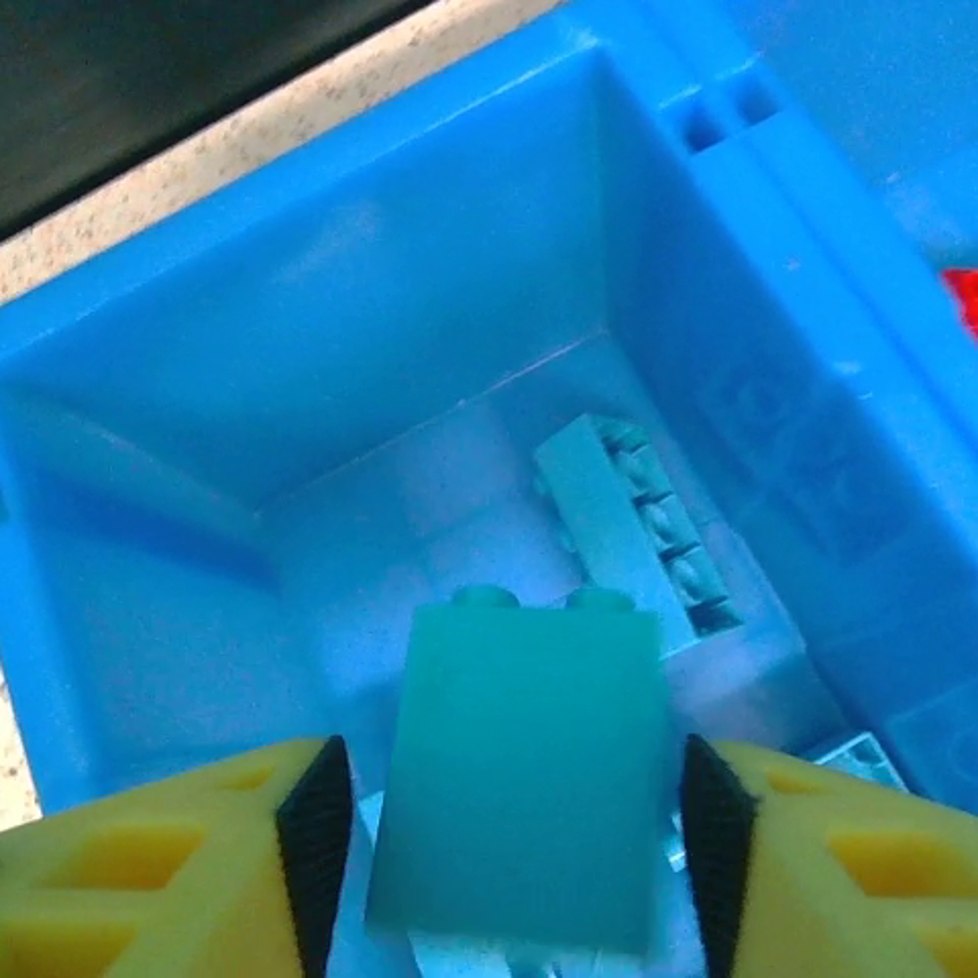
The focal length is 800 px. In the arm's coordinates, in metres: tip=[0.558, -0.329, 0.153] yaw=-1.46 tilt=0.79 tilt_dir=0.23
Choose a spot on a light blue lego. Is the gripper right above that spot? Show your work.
Light blue lego: pixel (516, 775)
Where the gripper would land: (515, 779)
Gap right in the picture ≈ 0.000 m
Gap up in the picture ≈ 0.000 m
Picture right, in the arm's axes = (cos(yaw), sin(yaw)) = (cos(-1.46), sin(-1.46)) = (0.111, -0.994)
Picture up, in the arm's axes = (-sin(yaw), cos(yaw)) = (0.994, 0.111)
Move = gap right × picture right + gap up × picture up = 0.000 × (0.111, -0.994) + 0.000 × (0.994, 0.111) = (0.000, 0.000) m
Goal = tip + move = (0.558, -0.329) + (0.000, 0.000) = (0.558, -0.329) m
Length of the move = √(0.000² + 0.000²) = 0.000 m
Lined up (within 0.02 m)? 0.000 < 0.02, so yes
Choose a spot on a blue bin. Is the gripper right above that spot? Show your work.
Blue bin: pixel (119, 388)
Where the gripper would land: (515, 779)
Gap right in the picture ≈ -0.089 m
Gap up in the picture ≈ 0.074 m
Picture right, in the arm's axes = (cos(yaw), sin(yaw)) = (cos(-1.46), sin(-1.46)) = (0.111, -0.994)
Picture up, in the arm's axes = (-sin(yaw), cos(yaw)) = (0.994, 0.111)
Move = gap right × picture right + gap up × picture up = -0.089 × (0.111, -0.994) + 0.074 × (0.994, 0.111) = (0.064, 0.097) m
Goal = tip + move = (0.558, -0.329) + (0.064, 0.097) = (0.622, -0.232) m
Length of the move = √(0.064² + 0.097²) = 0.116 m
Lined up (within 0.02 m)? 0.116 ≥ 0.02, so no
